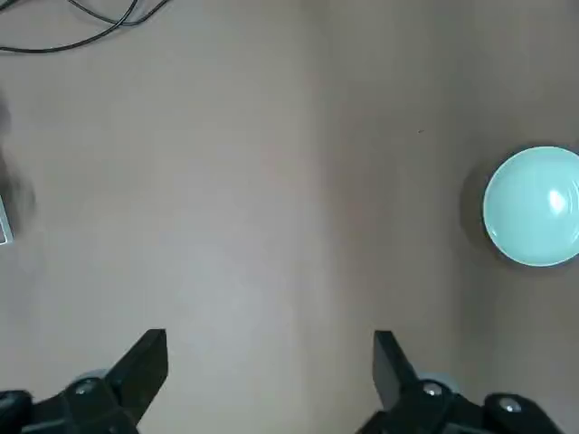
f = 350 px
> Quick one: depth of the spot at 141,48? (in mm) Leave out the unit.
575
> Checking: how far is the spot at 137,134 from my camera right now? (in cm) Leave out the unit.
58.7
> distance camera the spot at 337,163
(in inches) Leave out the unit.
23.3
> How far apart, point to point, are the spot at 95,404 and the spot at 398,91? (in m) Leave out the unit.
0.605
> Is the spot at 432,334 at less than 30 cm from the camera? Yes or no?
No.
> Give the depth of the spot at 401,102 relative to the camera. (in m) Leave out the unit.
0.583
